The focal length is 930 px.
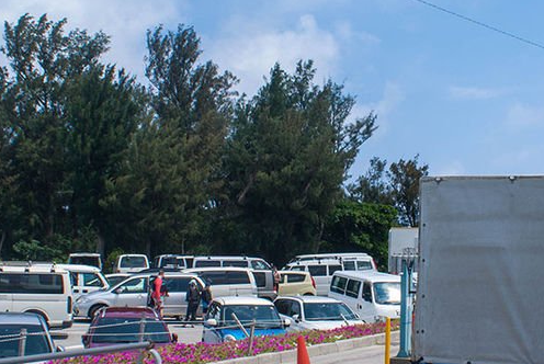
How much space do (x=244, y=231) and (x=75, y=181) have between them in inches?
434

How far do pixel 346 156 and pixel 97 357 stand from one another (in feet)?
162

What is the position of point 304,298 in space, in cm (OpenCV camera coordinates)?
(83, 298, 2369)

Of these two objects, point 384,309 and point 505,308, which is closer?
point 505,308

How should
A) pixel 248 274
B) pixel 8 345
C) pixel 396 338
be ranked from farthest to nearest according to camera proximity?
pixel 248 274, pixel 396 338, pixel 8 345

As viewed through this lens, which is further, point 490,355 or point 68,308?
point 68,308

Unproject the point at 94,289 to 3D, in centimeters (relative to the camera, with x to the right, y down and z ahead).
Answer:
(-656, 405, 3569)

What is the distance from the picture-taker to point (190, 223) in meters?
56.1

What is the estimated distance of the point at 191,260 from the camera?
51.0 metres

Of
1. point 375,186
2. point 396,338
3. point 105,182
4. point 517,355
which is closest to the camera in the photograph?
point 517,355

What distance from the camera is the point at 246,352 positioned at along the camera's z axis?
57.5 feet

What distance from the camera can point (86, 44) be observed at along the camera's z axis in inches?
2646

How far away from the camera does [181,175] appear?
56155mm

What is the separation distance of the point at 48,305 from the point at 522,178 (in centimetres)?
2086

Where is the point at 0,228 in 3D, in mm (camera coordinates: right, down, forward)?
(-15733, 2745, 56504)

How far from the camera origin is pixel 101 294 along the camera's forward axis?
33158 millimetres

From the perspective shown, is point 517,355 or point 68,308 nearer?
point 517,355

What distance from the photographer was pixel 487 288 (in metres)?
8.91

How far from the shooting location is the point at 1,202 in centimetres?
5678

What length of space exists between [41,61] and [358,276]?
43688 mm

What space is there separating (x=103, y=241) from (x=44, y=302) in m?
28.0

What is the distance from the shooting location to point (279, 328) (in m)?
20.3

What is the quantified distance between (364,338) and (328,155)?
37.2m
